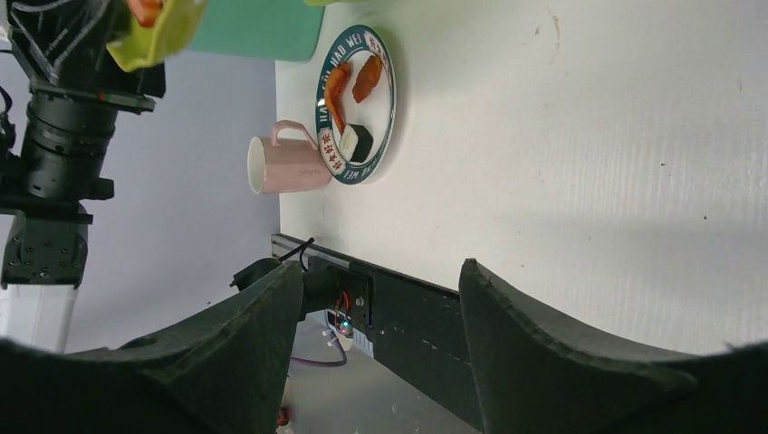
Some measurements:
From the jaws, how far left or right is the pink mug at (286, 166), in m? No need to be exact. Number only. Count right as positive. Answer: -0.14
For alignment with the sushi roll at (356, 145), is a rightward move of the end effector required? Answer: nope
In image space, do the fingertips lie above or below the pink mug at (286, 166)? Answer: below
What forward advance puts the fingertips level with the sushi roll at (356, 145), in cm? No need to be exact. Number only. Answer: 30
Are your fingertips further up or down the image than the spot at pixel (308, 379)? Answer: up
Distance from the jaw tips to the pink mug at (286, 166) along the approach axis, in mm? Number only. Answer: 324
